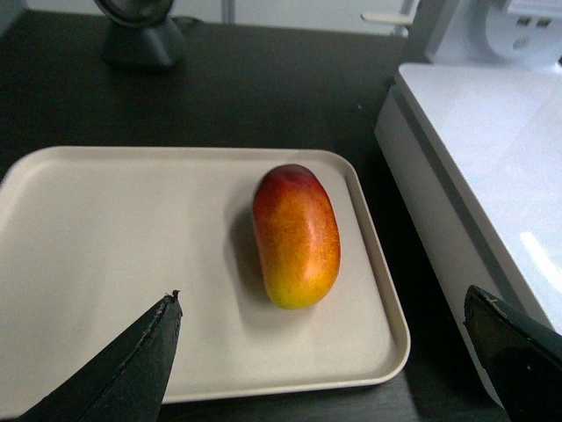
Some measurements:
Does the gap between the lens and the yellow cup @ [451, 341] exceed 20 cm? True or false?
Not in frame
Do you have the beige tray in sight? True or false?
True
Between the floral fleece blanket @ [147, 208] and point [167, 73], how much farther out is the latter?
Not in view
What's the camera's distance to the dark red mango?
About 22.5 cm
